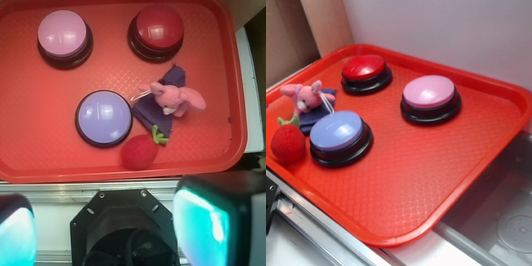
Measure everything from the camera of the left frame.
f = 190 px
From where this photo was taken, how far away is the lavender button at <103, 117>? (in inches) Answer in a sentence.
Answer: The camera is separated from the lavender button at <103, 117> by 10.1 inches.
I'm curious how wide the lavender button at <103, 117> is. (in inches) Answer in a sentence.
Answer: In reality, the lavender button at <103, 117> is 3.1 inches wide.
